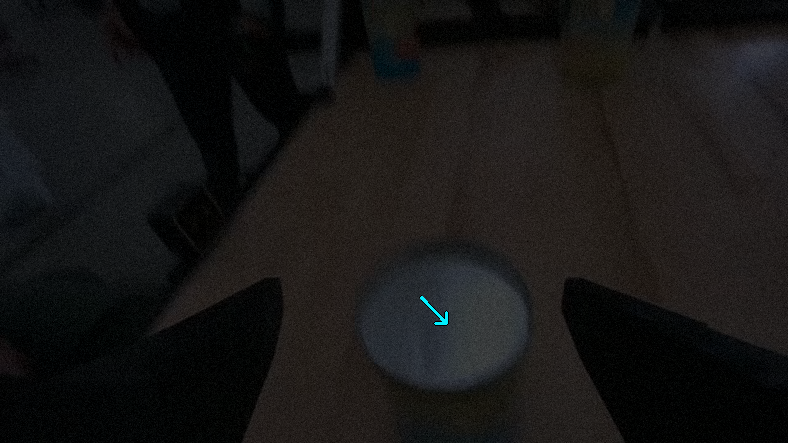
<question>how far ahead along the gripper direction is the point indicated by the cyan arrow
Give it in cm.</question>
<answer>~3.4 centimetres</answer>
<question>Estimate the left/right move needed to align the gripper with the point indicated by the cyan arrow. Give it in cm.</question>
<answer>right by 1.0 centimetres</answer>
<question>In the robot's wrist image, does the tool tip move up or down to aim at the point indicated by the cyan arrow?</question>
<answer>down</answer>
